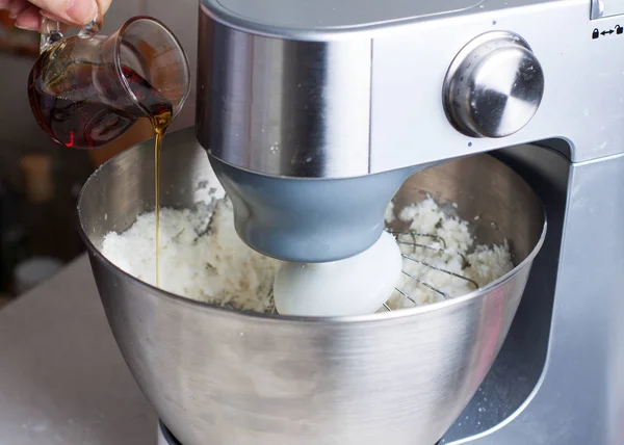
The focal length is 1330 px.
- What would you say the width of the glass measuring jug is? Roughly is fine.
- ~6 cm.
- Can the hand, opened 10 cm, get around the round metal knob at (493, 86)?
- Yes.
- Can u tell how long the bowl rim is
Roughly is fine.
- ~20 cm.
